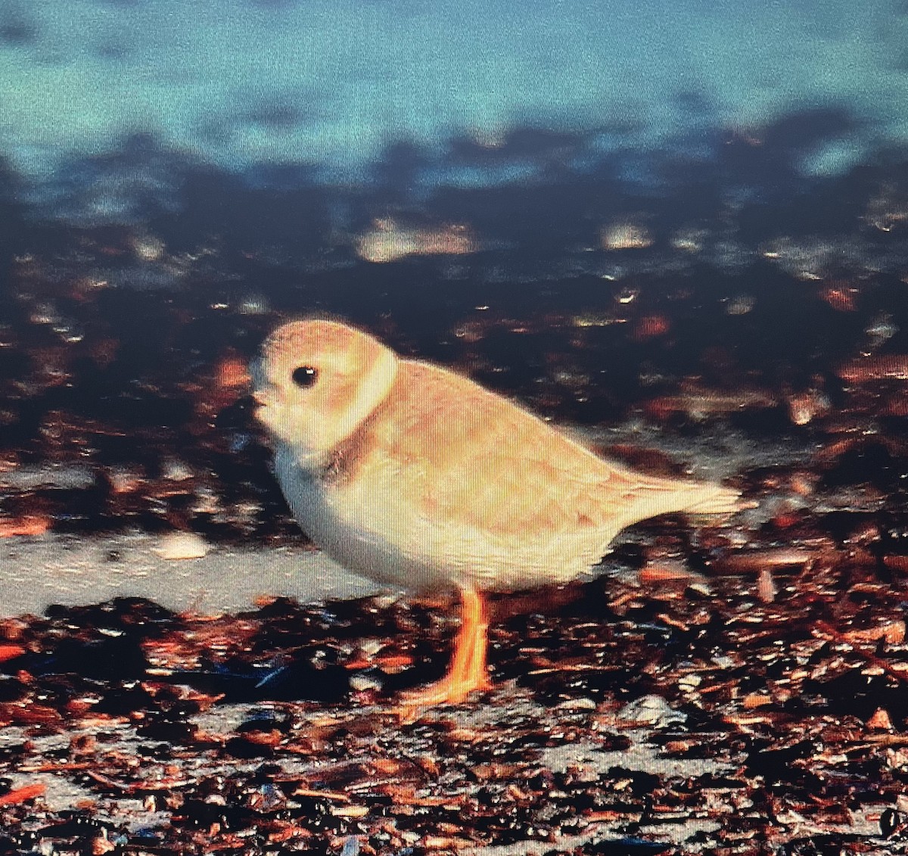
Query: How long is it, the bird, in mm? Return JSON.
Result: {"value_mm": 165}
